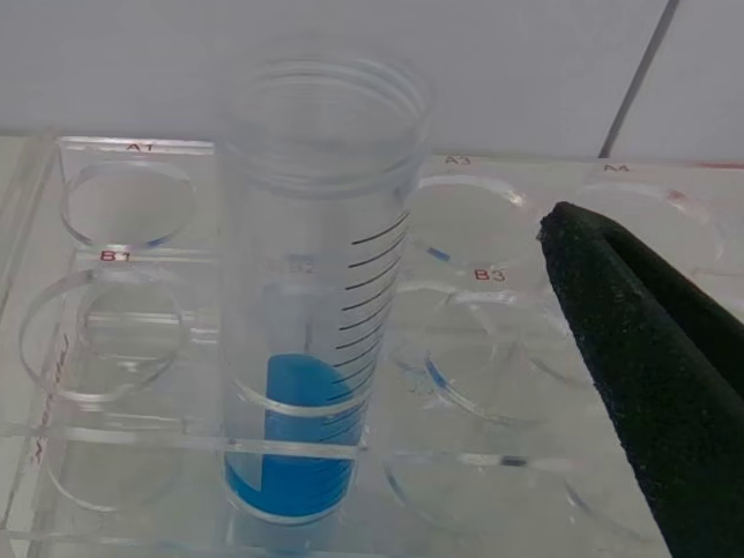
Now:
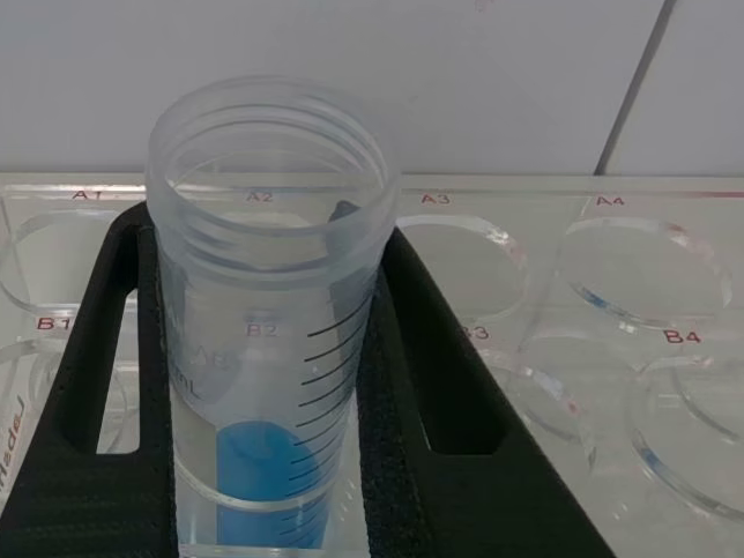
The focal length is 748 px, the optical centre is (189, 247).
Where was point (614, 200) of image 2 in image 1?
[619, 167]
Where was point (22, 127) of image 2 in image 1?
[70, 84]
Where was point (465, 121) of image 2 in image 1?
[485, 89]
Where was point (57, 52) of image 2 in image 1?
[109, 12]
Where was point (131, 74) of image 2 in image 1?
[177, 35]
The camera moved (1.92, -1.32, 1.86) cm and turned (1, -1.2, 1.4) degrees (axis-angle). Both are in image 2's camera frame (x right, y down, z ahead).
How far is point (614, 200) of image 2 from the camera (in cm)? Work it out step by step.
Match in image 1: (619, 167)
Lens distortion: small
Corrected for the turn = (619, 167) rotated by (-1, 1.2, -1.4) degrees = (637, 168)
Shift in y = 168 - 200 = -32 px
Pixels from centre = 168 - 247 = -79 px
Depth = (focal length * move down - pixels from centre * move ahead) / shift = (748 * (-1.32) - (-79) * 1.86) / (-32) = (-987.36 - (-146.94)) / (-32) = -840.42 / (-32) = 26.3 cm
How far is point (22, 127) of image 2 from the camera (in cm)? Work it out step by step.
Match in image 1: (70, 84)
Lens distortion: small
Corrected for the turn = (70, 84) rotated by (-1, 1.2, -1.4) degrees = (83, 101)
Shift in x = 83 - 22 = 61 px
Pixels from centre = 83 - 189 = -106 px
Depth = (focal length * move right - pixels from centre * move ahead) / shift = (748 * 1.92 - (-106) * 1.86) / 61 = (1436.16 - (-197.16)) / 61 = 1633.32 / 61 = 26.8 cm
